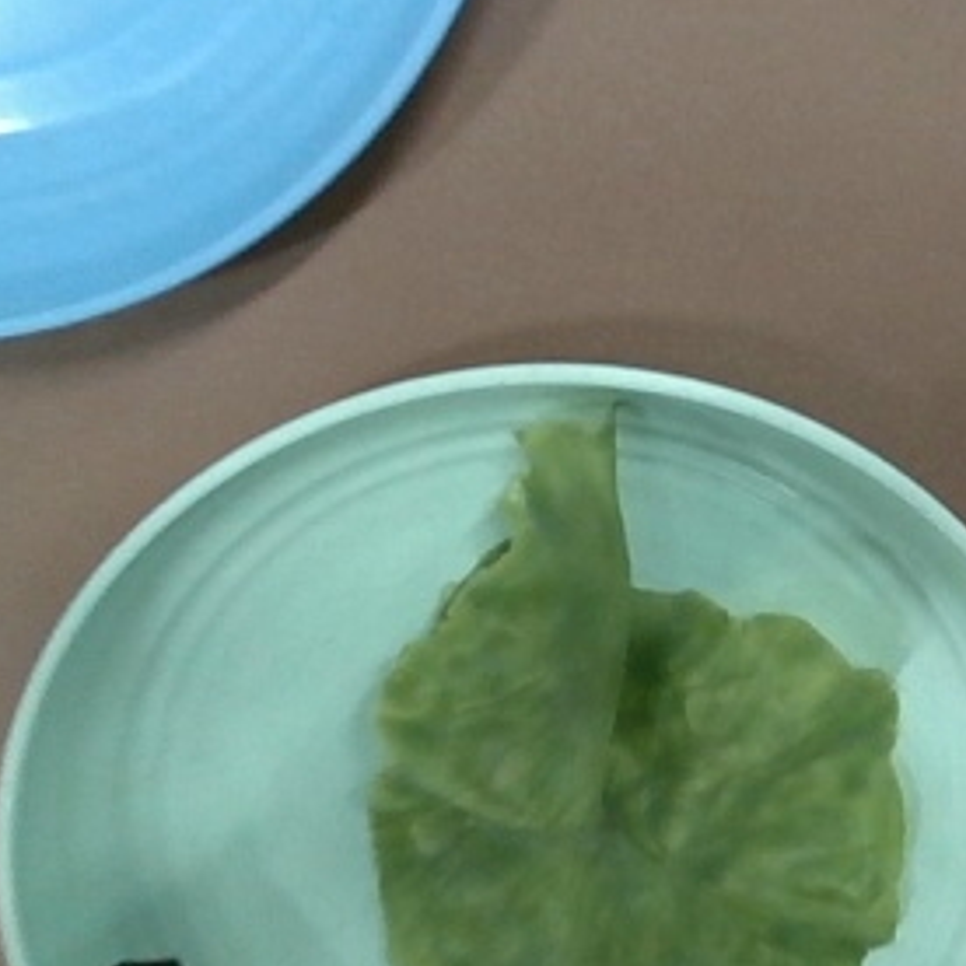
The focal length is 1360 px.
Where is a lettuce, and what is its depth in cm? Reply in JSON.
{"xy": [638, 810], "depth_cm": 25.7}
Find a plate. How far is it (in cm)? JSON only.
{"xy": [194, 747], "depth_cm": 25.5}
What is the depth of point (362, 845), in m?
0.27
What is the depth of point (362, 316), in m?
0.24
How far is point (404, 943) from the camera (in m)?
0.27
